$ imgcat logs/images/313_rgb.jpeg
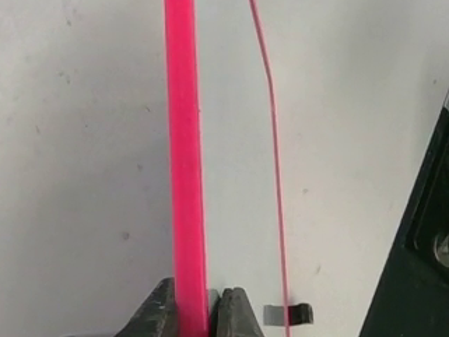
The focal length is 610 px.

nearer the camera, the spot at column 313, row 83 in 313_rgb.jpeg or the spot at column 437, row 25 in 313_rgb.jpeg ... spot at column 313, row 83 in 313_rgb.jpeg
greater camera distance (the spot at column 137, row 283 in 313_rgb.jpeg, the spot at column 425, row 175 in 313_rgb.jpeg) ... spot at column 425, row 175 in 313_rgb.jpeg
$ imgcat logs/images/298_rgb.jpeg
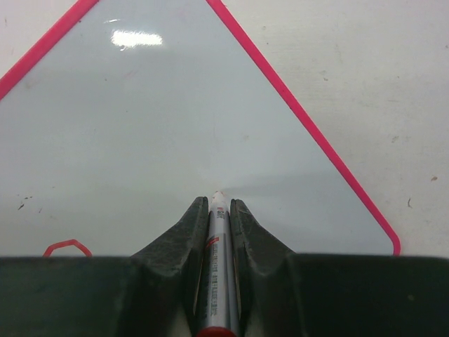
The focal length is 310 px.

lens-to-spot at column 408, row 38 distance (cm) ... 28
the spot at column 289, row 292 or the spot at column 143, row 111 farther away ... spot at column 143, row 111
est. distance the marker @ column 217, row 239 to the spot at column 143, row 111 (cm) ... 8
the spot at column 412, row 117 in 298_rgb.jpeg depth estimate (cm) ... 27
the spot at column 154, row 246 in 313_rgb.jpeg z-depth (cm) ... 37
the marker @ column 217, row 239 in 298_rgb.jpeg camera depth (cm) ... 11
